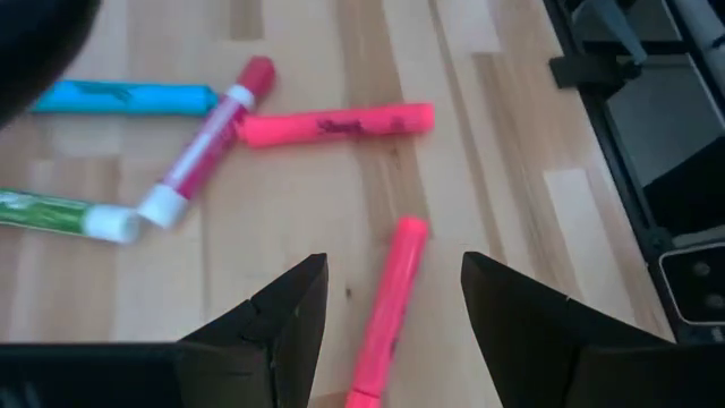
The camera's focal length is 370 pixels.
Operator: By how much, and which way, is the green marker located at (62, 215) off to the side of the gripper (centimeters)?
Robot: 16.2 centimeters to the left
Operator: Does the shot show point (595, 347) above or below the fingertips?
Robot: below
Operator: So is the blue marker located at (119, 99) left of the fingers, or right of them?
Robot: left
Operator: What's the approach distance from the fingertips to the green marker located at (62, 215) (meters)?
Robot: 0.073 meters
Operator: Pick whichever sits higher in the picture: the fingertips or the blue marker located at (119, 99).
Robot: the blue marker located at (119, 99)
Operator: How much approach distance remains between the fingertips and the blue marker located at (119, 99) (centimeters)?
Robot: 11.9 centimeters
